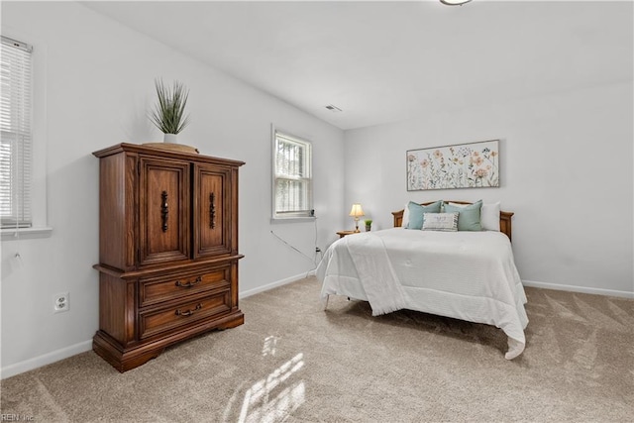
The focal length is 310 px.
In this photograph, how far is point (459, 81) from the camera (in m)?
3.51

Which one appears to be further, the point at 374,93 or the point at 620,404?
the point at 374,93

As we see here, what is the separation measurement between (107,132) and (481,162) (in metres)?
4.38

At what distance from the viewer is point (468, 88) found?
146 inches

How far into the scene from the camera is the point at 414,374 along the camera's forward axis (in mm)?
1873

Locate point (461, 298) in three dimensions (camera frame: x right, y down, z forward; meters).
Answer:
(1.09, 0.66, 2.34)

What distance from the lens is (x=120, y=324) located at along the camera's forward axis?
6.54 feet

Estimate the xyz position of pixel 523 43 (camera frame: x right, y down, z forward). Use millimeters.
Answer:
(1782, -1453, 2662)

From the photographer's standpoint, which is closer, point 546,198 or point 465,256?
point 465,256

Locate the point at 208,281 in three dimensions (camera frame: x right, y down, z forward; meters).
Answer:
(-0.87, 0.56, 2.47)

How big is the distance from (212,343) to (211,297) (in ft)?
1.14

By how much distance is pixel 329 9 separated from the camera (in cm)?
223

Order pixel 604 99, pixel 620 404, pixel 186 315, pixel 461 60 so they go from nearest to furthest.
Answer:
pixel 620 404, pixel 186 315, pixel 461 60, pixel 604 99

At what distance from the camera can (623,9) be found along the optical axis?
2.22 meters

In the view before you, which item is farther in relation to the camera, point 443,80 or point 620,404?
point 443,80

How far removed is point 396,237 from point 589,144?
2730 mm

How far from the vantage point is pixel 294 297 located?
347 centimetres

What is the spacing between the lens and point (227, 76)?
3.27m

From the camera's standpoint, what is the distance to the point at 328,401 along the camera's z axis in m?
1.63

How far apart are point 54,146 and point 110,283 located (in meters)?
0.98

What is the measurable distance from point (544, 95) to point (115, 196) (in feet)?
15.8

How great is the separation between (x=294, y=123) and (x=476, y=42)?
235 cm

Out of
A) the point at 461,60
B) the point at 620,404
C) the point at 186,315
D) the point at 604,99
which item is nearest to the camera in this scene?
the point at 620,404
